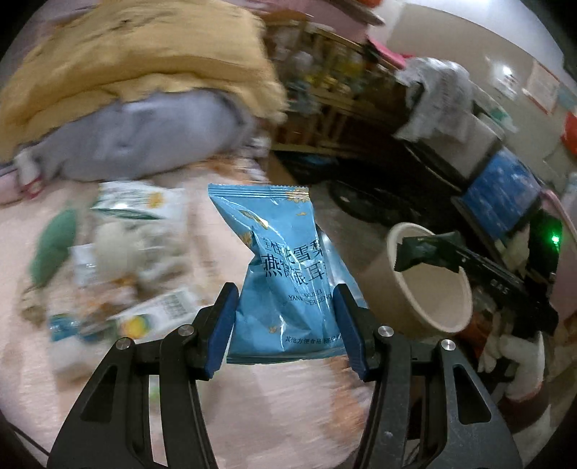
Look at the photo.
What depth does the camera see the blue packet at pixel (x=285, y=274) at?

4.8 in.

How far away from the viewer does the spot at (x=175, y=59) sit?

9.0 in.

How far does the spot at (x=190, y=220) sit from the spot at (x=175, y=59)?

10.3 in.

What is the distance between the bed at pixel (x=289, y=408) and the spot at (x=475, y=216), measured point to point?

42.0 in.

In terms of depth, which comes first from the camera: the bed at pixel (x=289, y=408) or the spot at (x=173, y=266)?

The bed at pixel (x=289, y=408).

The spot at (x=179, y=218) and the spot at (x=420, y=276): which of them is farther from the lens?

The spot at (x=420, y=276).

